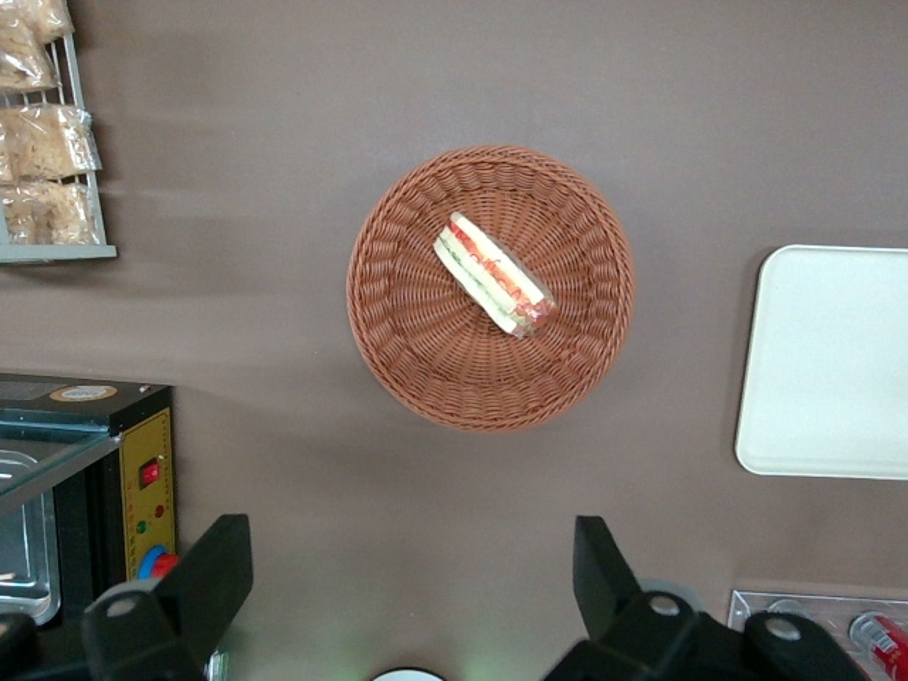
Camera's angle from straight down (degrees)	10
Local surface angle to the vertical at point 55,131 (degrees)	85
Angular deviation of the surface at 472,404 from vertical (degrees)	40
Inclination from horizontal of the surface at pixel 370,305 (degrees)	59
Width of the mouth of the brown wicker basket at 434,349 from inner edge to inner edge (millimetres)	275
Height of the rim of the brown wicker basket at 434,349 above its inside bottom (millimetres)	48
